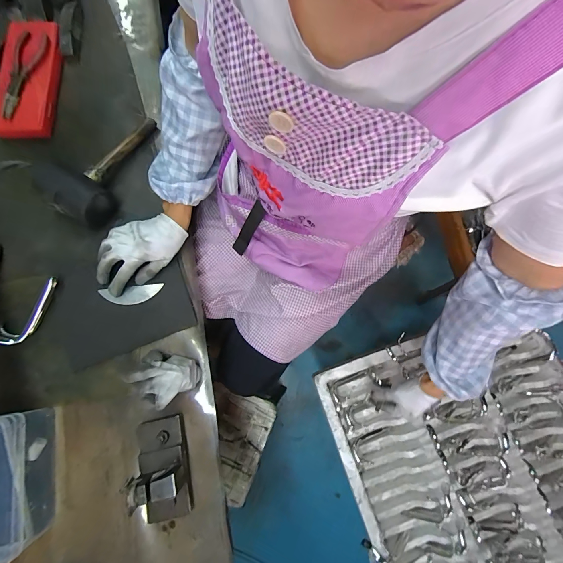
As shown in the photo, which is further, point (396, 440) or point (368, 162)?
point (396, 440)

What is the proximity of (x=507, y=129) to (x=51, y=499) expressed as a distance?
2.247ft

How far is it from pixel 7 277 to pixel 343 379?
702 millimetres

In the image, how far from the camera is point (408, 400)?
0.52 metres

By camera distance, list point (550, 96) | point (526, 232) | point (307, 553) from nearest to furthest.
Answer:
point (550, 96) < point (526, 232) < point (307, 553)

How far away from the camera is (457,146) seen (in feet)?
0.65

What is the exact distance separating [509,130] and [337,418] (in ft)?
2.10

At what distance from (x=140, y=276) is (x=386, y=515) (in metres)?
0.73

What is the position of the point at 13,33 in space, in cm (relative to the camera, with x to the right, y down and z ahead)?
(-56.4, -52.0, 62.7)

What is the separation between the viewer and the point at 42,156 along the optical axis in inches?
21.99

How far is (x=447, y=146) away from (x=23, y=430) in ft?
1.95

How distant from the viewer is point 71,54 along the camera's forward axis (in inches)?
25.10

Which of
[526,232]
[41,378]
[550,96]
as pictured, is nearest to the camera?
[550,96]

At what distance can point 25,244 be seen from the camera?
0.56 meters

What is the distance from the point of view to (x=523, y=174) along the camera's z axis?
0.653 feet

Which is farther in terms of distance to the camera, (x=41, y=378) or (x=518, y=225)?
(x=41, y=378)

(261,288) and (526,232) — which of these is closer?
(526,232)

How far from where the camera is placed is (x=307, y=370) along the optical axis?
4.083ft

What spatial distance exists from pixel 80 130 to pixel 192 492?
708 millimetres

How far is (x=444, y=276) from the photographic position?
3.957 feet

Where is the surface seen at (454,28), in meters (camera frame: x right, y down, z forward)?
(0.092, -0.135, 0.159)

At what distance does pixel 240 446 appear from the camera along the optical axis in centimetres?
84.1

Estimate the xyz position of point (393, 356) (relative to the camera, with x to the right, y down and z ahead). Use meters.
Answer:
(0.269, 0.180, 0.718)
